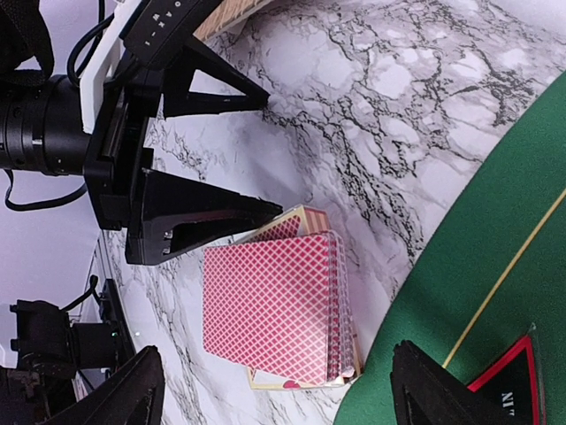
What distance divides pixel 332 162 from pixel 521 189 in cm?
10.2

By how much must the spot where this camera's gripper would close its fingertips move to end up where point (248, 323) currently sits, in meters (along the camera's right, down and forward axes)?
(-0.015, 0.003, 0.048)

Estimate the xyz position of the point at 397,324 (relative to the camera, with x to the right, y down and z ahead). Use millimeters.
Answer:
(56, 52, 126)

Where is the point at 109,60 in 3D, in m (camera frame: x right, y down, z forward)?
(-0.069, -0.062, 0.103)

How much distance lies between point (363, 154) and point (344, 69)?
6.0 centimetres

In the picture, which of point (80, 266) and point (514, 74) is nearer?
point (514, 74)

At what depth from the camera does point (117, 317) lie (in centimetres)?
35.4

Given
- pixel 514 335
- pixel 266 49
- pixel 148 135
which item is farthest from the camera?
pixel 148 135

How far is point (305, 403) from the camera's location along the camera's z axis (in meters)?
0.152

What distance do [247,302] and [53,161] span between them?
0.126m

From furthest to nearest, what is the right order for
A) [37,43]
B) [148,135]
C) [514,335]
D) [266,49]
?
[148,135] > [266,49] > [37,43] > [514,335]

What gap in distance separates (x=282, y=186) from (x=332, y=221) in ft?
0.147

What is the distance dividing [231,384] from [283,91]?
21.5 centimetres

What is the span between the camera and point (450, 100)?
12.5 centimetres

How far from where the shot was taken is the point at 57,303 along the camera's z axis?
0.530 m

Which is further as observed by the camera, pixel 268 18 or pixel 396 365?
pixel 268 18

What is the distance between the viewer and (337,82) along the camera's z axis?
17.5 centimetres

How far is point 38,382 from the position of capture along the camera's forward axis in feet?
6.039

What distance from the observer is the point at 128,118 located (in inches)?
5.51

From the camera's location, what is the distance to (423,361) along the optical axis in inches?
2.98

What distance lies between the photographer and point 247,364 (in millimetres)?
138

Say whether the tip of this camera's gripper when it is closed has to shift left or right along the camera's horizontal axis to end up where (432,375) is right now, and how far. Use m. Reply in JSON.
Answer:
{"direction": "right", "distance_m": 0.042}

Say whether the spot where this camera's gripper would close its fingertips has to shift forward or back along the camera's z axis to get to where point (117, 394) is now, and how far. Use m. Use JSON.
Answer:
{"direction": "back", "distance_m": 0.032}

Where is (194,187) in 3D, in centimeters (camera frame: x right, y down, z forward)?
(-3.6, -1.0, 13.0)

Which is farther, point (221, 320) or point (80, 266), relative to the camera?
point (80, 266)

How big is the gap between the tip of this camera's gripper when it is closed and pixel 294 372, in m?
0.031

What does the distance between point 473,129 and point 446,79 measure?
0.103 ft
